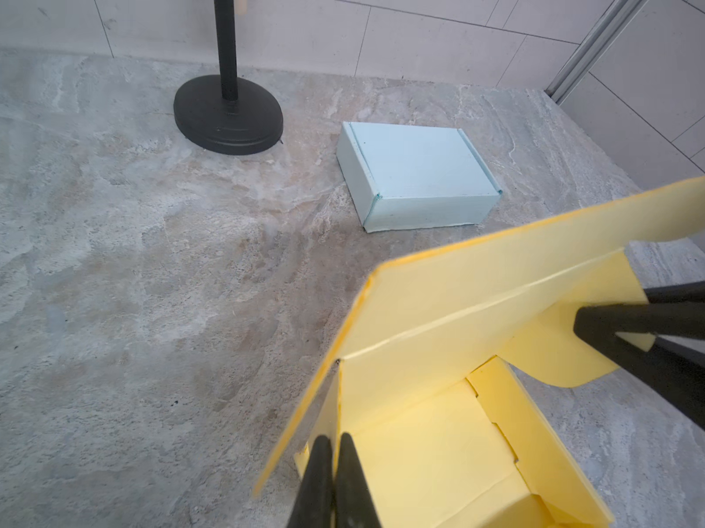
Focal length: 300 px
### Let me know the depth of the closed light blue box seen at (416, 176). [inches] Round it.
Maybe 12 in.

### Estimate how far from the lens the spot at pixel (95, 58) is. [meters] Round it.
It's roughly 0.33 m from the lens.

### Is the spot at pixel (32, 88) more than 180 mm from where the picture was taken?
Yes

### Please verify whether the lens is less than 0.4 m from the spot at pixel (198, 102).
Yes

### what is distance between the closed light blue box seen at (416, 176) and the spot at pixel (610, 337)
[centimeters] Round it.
Approximately 21 cm.

